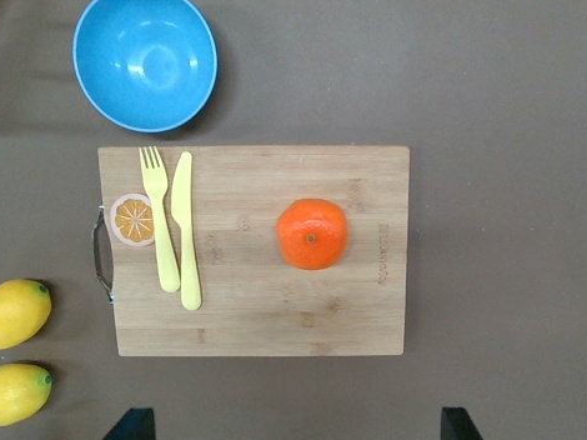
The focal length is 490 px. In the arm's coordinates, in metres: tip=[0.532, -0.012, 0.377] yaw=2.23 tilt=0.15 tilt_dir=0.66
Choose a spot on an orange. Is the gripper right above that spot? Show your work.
Orange: at (314, 226)
Spot straight below the gripper: (318, 224)
Gap right in the image ≈ -0.005 m
Gap up in the image ≈ -0.003 m
Image right, in the arm's axes = (cos(yaw), sin(yaw)) = (cos(2.23), sin(2.23)) = (-0.612, 0.790)
Image up, in the arm's axes = (-sin(yaw), cos(yaw)) = (-0.790, -0.612)
Move = gap right * image right + gap up * image up = -0.005 * (-0.612, 0.790) + (-0.003) * (-0.790, -0.612) = (0.005, -0.002) m
New position = tip + move = (0.532, -0.012) + (0.005, -0.002) = (0.537, -0.014) m
Distance to move = sqrt(0.005^2 + (-0.002)^2) = 0.005 m
Lined up (within 0.02 m)? 0.005 < 0.02, so yes
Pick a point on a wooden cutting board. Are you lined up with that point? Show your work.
Wooden cutting board: at (266, 308)
Spot straight below the gripper: (318, 224)
Gap right in the image ≈ -0.062 m
Gap up in the image ≈ -0.106 m
Image right, in the arm's axes = (cos(yaw), sin(yaw)) = (cos(2.23), sin(2.23)) = (-0.612, 0.790)
Image up, in the arm's axes = (-sin(yaw), cos(yaw)) = (-0.790, -0.612)
Move = gap right * image right + gap up * image up = -0.062 * (-0.612, 0.790) + (-0.106) * (-0.790, -0.612) = (0.122, 0.016) m
New position = tip + move = (0.532, -0.012) + (0.122, 0.016) = (0.654, 0.004) m
Distance to move = sqrt(0.122^2 + 0.016^2) = 0.123 m
Lined up (within 0.02 m)? 0.123 >= 0.02, so no
